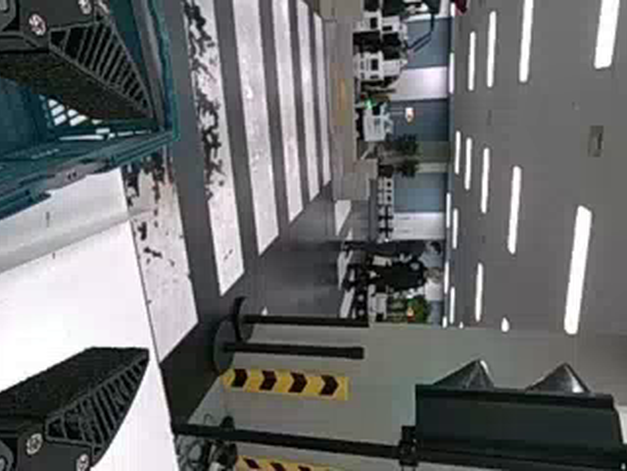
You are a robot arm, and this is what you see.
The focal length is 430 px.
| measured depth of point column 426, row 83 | 12.38 meters. |
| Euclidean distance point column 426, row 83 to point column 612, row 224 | 10.14 meters. |
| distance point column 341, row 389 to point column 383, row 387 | 0.24 meters. |
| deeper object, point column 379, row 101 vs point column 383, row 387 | Point column 379, row 101. |
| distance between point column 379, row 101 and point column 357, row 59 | 1.06 meters. |
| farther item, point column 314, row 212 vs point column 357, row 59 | Point column 357, row 59. |
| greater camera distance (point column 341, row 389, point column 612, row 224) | Point column 612, row 224. |
